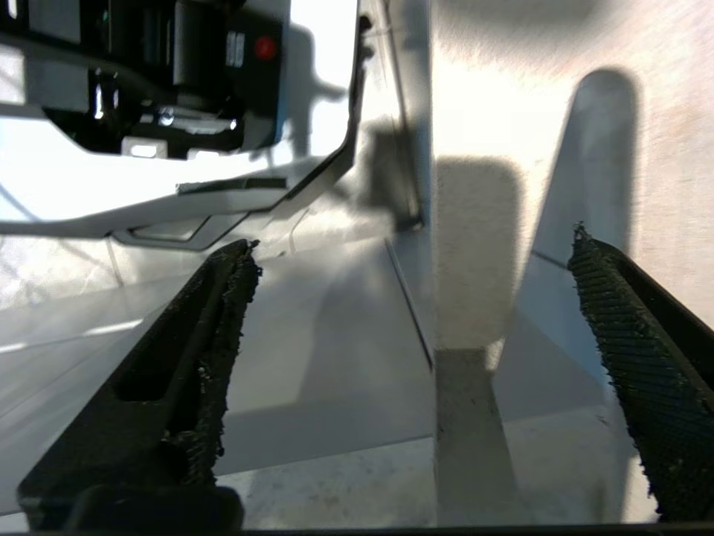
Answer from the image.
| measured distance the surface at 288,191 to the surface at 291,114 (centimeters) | 11 |
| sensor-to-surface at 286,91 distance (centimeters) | 67 |
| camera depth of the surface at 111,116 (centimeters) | 81 |
